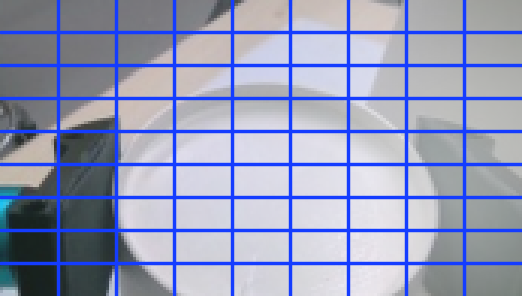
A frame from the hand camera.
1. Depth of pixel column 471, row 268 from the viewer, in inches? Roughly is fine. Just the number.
3
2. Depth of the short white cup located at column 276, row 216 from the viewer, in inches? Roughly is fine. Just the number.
3
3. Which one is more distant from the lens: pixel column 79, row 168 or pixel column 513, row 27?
pixel column 513, row 27
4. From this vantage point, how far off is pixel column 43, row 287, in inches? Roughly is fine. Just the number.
3
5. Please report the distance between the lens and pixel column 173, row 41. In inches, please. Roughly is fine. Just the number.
67
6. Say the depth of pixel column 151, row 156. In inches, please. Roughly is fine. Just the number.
4
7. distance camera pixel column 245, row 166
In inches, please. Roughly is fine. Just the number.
4
